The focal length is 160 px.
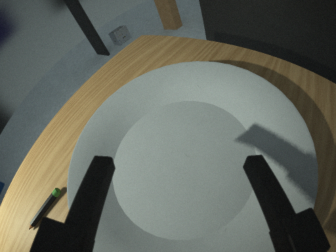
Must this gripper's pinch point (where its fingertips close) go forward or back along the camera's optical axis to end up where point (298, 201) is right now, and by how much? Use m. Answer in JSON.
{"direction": "back", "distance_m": 0.021}

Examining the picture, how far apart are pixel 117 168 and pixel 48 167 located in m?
0.141

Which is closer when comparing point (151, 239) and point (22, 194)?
point (151, 239)

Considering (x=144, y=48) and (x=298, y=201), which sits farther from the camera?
(x=144, y=48)

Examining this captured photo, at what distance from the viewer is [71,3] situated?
1.282 meters

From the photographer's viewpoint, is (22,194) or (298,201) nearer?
(298,201)

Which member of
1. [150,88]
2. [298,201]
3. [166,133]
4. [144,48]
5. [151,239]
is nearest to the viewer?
[298,201]

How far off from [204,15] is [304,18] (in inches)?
14.28

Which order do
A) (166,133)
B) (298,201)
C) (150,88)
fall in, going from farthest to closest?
(150,88)
(166,133)
(298,201)

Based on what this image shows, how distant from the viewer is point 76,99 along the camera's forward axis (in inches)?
10.15

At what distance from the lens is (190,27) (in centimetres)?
177.5

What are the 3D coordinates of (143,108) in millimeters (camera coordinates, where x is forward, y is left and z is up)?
(179, 29, 20)

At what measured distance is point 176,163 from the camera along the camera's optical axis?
13.5 centimetres

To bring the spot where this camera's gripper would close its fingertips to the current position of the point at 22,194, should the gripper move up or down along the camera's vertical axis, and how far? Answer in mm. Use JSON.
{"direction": "down", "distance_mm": 101}

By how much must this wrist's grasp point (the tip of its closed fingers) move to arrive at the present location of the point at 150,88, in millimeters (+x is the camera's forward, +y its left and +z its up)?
(90, 30, 69)

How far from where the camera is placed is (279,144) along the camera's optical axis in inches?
4.23

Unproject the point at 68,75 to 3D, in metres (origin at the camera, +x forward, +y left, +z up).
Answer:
(2.146, 1.671, 0.844)

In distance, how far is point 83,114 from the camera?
0.223m

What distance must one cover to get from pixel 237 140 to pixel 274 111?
0.046 metres

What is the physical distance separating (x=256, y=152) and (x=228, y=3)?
0.517 m

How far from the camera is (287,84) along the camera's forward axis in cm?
14.8

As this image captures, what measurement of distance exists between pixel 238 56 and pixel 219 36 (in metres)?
0.418

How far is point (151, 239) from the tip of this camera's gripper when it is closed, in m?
0.071

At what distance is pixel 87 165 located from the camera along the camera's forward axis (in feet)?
0.487

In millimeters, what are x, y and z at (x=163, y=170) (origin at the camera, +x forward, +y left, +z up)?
(135, 4, -39)

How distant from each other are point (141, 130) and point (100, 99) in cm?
11.0

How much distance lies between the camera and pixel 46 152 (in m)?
0.206
